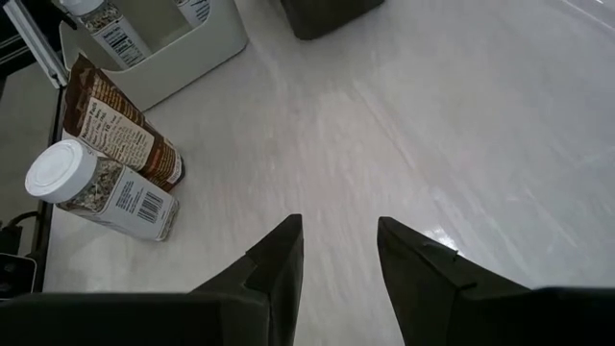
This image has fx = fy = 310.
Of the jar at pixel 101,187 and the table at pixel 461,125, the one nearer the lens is the jar.
